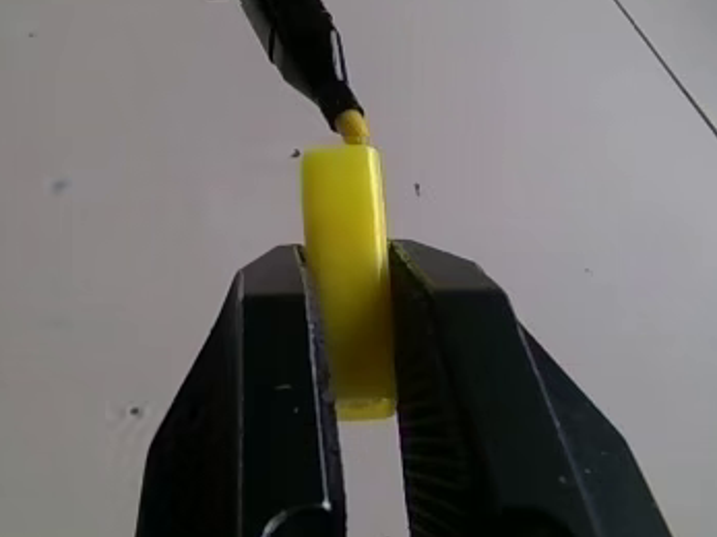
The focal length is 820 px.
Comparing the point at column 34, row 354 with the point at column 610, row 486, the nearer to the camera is the point at column 610, row 486.
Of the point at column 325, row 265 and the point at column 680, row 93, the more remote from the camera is the point at column 680, row 93.
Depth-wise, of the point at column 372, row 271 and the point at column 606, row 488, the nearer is the point at column 606, row 488.
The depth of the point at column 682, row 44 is 326 mm.
